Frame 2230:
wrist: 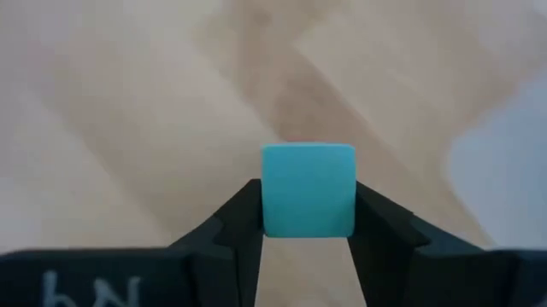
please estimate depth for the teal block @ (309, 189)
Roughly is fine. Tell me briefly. Maybe 8 centimetres.
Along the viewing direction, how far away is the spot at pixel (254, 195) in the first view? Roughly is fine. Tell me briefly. Roughly 9 centimetres.
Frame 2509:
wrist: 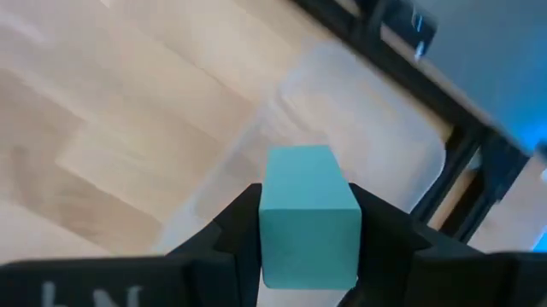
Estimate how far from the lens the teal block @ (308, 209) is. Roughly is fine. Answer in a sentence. That's 8 centimetres.
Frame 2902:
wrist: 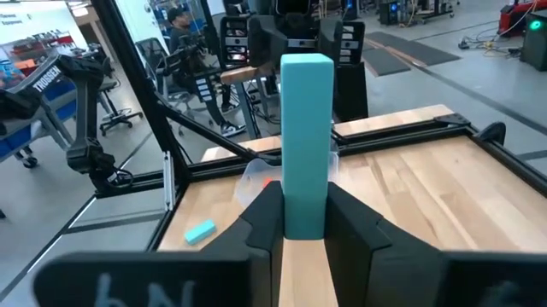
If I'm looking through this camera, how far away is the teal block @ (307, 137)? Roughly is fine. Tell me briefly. Roughly 9 centimetres from the viewpoint.
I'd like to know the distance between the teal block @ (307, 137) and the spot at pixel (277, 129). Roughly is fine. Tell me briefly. Roughly 236 centimetres.
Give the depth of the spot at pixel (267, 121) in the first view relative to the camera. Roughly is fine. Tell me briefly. 17 centimetres or so.
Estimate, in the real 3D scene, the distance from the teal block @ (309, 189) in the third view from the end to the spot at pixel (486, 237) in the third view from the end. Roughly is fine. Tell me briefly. About 16 centimetres.
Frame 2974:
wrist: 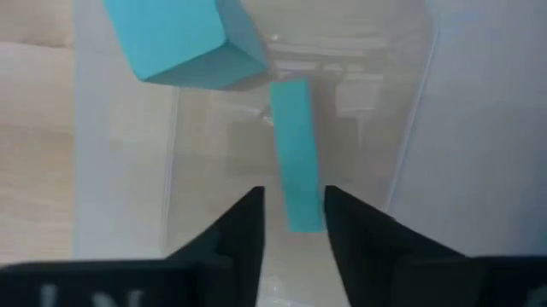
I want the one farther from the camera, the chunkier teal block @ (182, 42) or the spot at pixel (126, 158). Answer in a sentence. I'd go with the spot at pixel (126, 158).
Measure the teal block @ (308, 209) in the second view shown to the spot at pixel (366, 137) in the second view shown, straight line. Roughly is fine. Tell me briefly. Around 22 centimetres, point to point.
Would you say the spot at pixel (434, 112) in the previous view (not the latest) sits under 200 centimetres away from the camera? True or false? true
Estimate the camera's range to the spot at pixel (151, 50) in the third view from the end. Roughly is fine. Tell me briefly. About 24 centimetres.
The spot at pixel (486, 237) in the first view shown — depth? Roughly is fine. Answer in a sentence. Its depth is about 18 centimetres.
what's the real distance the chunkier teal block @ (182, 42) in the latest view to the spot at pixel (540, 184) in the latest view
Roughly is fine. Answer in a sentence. I get 15 centimetres.
